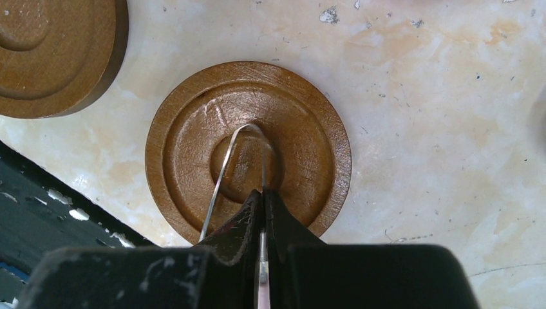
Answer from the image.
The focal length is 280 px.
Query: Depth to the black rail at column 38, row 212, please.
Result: ~6.7 in
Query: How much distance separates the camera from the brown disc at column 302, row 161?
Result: ~5.8 in
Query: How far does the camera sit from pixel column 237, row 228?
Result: ~3.6 in
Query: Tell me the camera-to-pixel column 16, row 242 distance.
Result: ~6.9 in
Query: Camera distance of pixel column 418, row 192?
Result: ~6.1 in
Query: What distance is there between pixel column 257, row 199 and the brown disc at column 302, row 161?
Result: ~1.4 in
